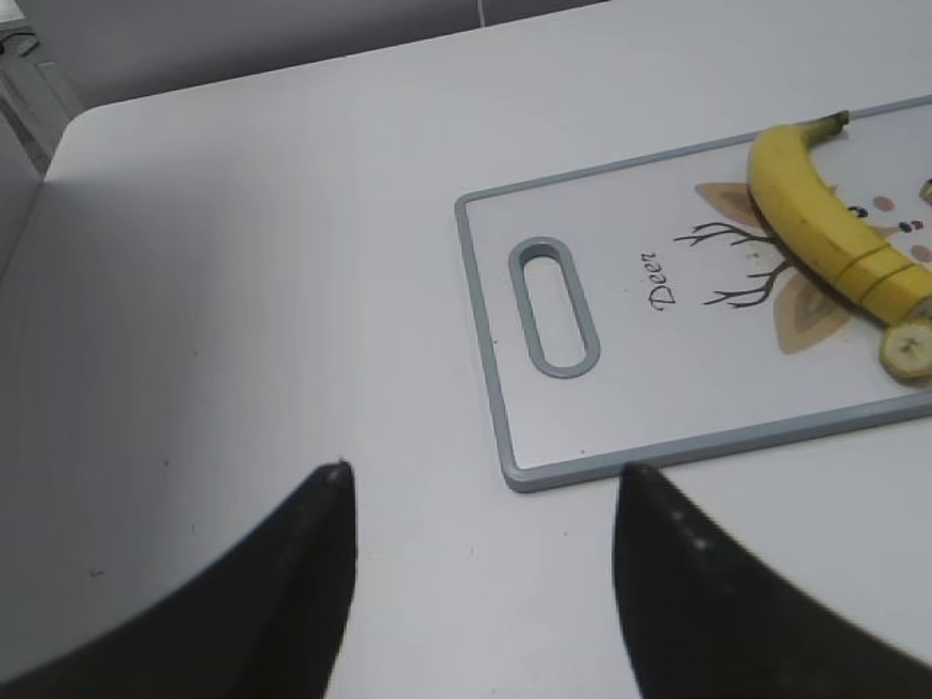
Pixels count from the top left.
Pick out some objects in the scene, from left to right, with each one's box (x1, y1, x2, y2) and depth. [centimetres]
white cutting board: [457, 98, 932, 491]; 37.9 cm
yellow banana: [749, 112, 932, 379]; 38.8 cm

